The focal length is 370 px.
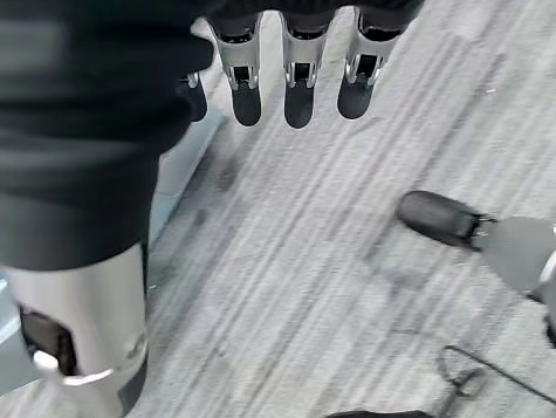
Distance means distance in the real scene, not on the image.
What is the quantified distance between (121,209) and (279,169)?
0.554 metres

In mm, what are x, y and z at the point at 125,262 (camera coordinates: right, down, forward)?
(-29, 10, 70)

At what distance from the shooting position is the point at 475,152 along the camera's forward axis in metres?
0.562

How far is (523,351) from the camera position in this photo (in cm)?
54.9

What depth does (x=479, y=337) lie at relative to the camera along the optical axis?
0.559m

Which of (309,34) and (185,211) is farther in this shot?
(185,211)

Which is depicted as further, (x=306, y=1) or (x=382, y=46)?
(x=382, y=46)

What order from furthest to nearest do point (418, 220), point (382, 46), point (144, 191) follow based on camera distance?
point (418, 220)
point (382, 46)
point (144, 191)

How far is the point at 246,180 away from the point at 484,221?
1.188ft

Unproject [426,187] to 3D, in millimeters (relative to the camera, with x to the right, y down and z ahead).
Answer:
(225, -32, 573)

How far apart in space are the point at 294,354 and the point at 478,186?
380 mm

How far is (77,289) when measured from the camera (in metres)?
0.066

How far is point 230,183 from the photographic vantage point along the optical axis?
625 mm

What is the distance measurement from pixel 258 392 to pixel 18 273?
0.614 m

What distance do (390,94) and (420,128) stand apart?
0.233 ft

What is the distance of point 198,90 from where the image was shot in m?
0.148

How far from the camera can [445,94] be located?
1.875ft

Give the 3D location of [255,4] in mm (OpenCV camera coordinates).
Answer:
(-5, -46, 83)

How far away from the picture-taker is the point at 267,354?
604 mm

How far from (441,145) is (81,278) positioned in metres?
0.589

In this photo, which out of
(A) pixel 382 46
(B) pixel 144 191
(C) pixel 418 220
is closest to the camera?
(B) pixel 144 191

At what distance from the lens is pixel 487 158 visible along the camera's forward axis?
1.834 ft
